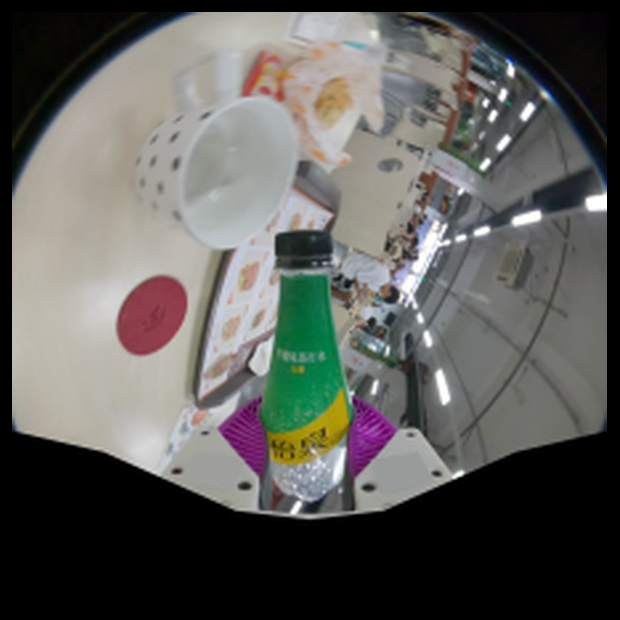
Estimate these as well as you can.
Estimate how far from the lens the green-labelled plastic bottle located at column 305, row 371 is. Around 96 mm
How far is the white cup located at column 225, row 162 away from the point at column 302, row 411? Around 168 mm
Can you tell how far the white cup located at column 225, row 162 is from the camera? Around 136 mm
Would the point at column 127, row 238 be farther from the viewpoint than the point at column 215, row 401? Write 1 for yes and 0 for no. 0
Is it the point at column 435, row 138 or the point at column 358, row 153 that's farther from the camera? The point at column 435, row 138
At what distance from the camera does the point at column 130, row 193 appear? Around 105 mm
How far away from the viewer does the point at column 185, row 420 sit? Around 340 mm
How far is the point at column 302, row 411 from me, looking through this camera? Around 95 mm
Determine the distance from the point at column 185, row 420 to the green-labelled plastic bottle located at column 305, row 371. Around 375 mm
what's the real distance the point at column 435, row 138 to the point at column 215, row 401 Around 2443 mm
